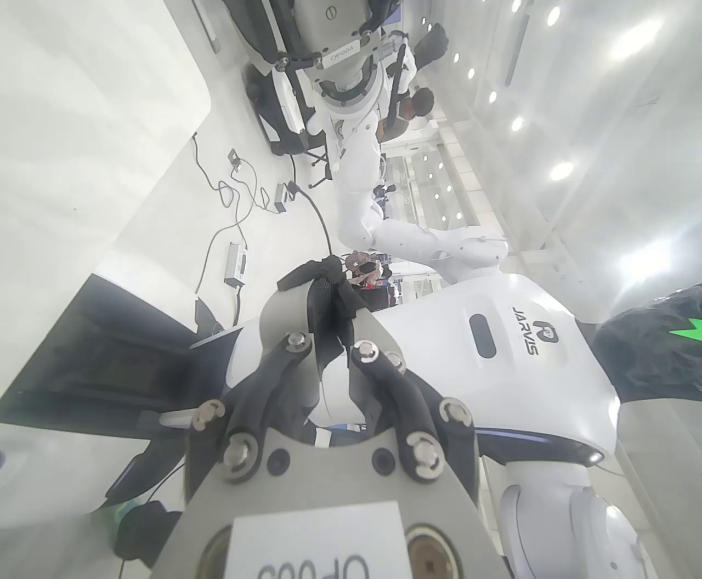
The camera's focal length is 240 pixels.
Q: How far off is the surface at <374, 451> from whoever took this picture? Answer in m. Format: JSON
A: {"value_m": 0.06}
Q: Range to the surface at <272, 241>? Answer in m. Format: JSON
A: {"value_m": 2.27}
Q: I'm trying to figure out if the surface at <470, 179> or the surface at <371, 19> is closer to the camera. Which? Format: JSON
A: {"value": "surface at <371, 19>"}
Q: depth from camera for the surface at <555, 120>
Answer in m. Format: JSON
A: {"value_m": 3.92}
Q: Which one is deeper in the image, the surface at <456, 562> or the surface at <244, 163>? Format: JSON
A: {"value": "surface at <244, 163>"}
